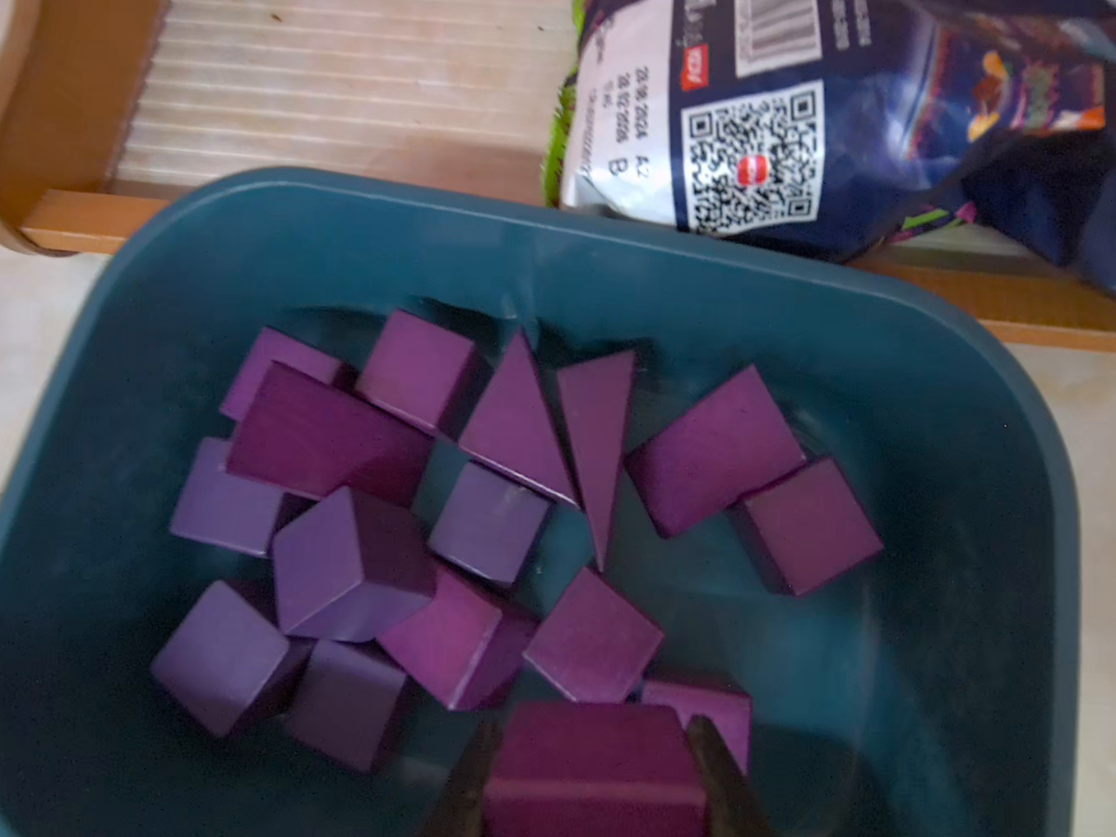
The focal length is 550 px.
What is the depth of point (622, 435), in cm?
16.6
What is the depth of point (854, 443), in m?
0.182
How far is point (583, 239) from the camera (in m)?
0.141
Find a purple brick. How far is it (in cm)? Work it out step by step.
Location: (728, 448)
Edge pixels: (639, 492), (780, 413)
Span in the image = sqrt((780 - 639)^2 + (492 - 413)^2) = 162 px
True span: about 4.9 cm
Distance = focal length * true span / span in the image = 550 * 4.9 / 162 = 16.6 cm
